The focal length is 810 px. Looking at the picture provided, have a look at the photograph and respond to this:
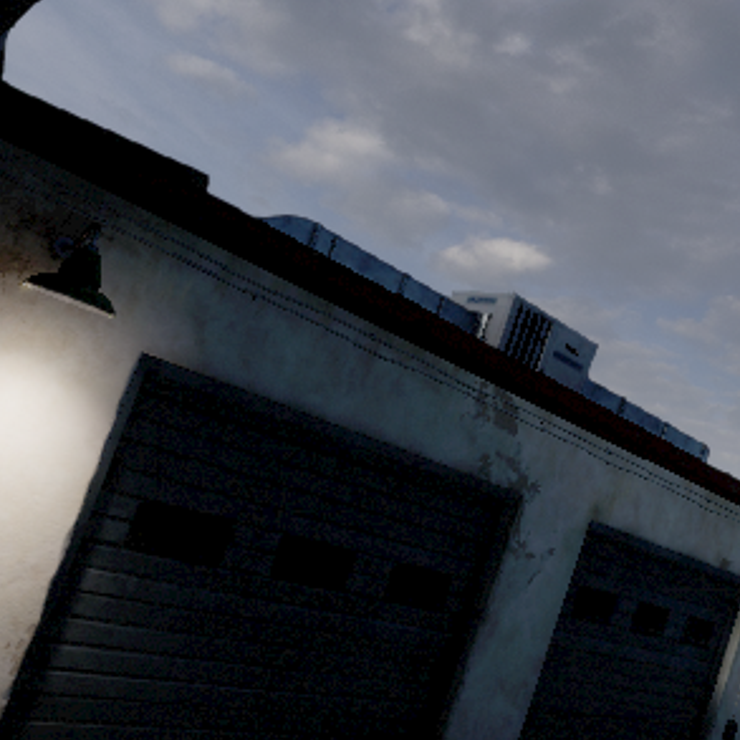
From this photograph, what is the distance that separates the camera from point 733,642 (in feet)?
31.4

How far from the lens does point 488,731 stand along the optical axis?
721cm

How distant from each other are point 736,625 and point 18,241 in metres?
9.07

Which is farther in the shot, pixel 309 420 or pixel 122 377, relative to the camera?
pixel 309 420

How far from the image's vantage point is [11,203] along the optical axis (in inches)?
189

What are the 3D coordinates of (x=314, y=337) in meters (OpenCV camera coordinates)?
(-0.35, -0.21, 5.85)

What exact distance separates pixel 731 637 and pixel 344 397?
22.4 ft

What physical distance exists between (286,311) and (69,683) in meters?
2.76

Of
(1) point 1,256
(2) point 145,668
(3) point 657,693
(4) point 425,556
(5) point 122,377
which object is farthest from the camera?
(3) point 657,693

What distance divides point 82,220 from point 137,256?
35 centimetres

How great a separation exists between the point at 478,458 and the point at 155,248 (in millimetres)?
3089

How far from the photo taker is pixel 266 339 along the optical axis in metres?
5.66

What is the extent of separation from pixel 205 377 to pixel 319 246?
208 centimetres

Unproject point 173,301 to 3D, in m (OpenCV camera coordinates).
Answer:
(-1.17, -0.39, 5.30)

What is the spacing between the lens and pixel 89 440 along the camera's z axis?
201 inches

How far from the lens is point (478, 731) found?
281 inches

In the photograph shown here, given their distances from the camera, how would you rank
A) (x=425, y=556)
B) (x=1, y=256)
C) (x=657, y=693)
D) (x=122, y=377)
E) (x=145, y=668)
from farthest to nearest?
(x=657, y=693)
(x=425, y=556)
(x=145, y=668)
(x=122, y=377)
(x=1, y=256)

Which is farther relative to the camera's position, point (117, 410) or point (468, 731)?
point (468, 731)

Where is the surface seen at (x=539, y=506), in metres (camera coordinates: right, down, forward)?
(1.59, 1.28, 7.27)

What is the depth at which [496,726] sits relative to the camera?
7.26 m

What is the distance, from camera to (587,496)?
7620 millimetres

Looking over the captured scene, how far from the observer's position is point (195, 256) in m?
5.35
